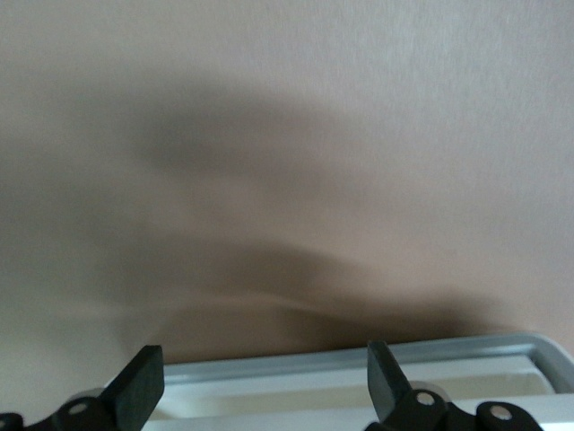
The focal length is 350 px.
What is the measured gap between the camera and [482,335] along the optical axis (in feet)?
0.717

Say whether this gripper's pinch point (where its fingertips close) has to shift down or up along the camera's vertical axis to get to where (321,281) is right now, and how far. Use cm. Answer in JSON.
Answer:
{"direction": "up", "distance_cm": 2.4}

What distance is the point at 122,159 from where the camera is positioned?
190 mm

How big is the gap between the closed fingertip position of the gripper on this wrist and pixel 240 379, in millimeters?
79

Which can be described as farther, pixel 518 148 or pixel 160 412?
pixel 160 412

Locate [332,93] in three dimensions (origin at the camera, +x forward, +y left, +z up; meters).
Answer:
(0.170, -0.021, 0.061)

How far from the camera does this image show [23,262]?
0.727 feet

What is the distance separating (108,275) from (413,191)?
19.3 cm

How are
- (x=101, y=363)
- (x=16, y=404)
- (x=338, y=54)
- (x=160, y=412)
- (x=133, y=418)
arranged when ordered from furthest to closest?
1. (x=16, y=404)
2. (x=101, y=363)
3. (x=160, y=412)
4. (x=338, y=54)
5. (x=133, y=418)

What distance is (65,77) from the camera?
17.5cm

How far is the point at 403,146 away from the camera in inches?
6.99

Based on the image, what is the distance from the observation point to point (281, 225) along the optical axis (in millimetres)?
200

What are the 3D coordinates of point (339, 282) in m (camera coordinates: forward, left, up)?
(0.212, -0.030, -0.038)

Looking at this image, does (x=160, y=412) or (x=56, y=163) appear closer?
(x=56, y=163)

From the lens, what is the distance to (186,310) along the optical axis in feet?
0.749

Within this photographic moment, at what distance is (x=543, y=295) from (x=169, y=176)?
0.230m

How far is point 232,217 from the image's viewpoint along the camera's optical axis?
200 millimetres

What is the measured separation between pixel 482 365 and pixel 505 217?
0.295ft

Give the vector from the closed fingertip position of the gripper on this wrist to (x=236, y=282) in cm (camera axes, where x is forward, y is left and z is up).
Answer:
(5.3, 2.3, 2.3)

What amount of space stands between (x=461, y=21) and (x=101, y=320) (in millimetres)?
272

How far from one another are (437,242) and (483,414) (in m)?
0.114

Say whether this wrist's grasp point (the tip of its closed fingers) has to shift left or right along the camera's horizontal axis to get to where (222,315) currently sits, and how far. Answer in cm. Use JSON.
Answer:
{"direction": "left", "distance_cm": 3.4}

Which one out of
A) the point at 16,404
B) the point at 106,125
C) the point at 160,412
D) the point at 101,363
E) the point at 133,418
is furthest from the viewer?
the point at 16,404

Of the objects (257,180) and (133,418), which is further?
(257,180)

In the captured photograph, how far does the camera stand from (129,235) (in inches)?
8.22

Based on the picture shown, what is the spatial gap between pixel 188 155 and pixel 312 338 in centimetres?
14.0

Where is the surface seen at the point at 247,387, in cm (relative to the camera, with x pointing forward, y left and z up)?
(22.5, 2.8, -10.9)
